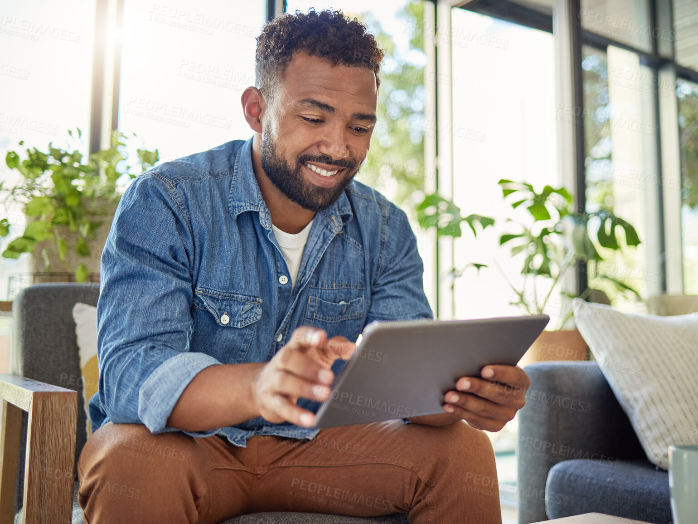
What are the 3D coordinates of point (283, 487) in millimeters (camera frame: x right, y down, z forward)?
(-111, 383, 1047)

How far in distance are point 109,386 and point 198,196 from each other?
39 cm

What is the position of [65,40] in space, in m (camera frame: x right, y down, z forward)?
(-1.15, -0.90, 2.53)

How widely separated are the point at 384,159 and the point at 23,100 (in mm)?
2675

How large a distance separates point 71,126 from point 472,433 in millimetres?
2134

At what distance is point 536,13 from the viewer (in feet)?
11.2

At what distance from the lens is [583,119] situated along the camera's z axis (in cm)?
321

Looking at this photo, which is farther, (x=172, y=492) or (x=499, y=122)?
(x=499, y=122)

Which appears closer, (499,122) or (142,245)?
(142,245)

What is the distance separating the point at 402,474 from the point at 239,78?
2334 mm

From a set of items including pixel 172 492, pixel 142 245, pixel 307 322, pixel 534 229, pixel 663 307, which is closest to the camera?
pixel 172 492

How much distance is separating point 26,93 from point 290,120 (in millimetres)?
1658

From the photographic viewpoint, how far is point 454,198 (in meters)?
3.62

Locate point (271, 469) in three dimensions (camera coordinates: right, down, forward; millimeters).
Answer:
(-132, 356, 1057)

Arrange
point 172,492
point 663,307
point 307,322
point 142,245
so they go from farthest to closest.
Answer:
point 663,307, point 307,322, point 142,245, point 172,492

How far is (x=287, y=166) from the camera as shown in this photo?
1279mm

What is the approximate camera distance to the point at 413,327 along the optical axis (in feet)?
2.44

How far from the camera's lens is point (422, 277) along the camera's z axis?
1.42 metres

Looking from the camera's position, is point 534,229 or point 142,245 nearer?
point 142,245

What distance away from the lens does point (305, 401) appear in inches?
50.4

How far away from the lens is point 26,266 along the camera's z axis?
2321mm

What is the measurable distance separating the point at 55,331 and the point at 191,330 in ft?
1.53

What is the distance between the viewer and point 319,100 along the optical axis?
123cm
